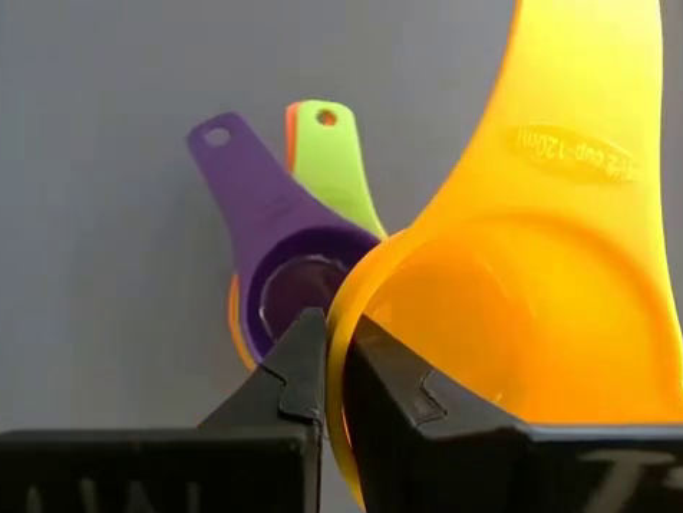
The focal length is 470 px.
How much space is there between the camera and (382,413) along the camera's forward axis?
7.2 cm

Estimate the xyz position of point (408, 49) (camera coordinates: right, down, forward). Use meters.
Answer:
(0.039, -0.121, 0.285)

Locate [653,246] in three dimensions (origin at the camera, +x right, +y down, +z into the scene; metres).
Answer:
(0.073, -0.002, 0.119)

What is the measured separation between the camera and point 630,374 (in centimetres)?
12.0

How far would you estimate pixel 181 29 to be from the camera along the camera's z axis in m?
0.249

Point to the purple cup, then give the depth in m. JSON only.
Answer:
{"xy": [273, 243], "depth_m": 0.188}

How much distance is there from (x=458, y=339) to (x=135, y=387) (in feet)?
0.541

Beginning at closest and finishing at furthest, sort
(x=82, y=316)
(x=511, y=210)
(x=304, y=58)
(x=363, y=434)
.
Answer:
(x=363, y=434) < (x=511, y=210) < (x=82, y=316) < (x=304, y=58)

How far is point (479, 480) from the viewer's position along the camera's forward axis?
44mm

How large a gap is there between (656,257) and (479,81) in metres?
0.206

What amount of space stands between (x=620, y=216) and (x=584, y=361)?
0.036m

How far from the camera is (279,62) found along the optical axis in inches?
10.30

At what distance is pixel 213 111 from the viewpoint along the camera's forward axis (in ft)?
0.812

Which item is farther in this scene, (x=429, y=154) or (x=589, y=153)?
(x=429, y=154)

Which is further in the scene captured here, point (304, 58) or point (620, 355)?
point (304, 58)

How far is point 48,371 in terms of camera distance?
0.685ft

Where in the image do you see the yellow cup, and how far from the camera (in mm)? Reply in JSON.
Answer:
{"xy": [544, 272], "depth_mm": 121}

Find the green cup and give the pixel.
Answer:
(332, 164)

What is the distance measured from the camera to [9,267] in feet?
0.689

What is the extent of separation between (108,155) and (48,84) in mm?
47
